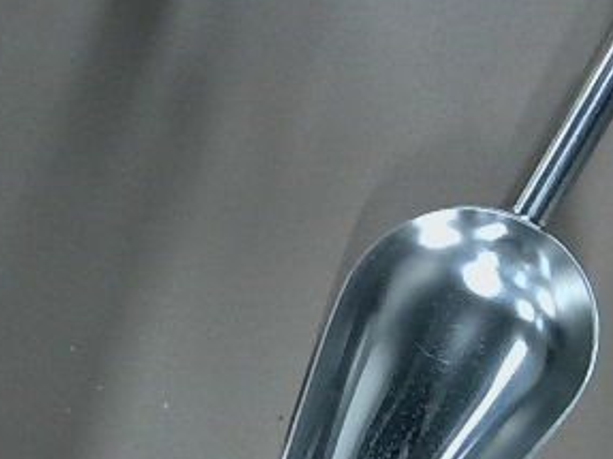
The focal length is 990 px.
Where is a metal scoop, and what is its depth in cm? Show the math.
Location: (460, 340)
Edges: (428, 215), (594, 352)
Apparent size = √((594 − 428)² + (352 − 215)²) = 215 px
Real size ≈ 8.0 cm
Distance from the camera = focal length × real size ÷ apparent size = 990 × 8.0 ÷ 215 = 36.8 cm
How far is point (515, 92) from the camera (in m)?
0.407
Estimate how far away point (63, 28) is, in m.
0.393
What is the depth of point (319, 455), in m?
0.385
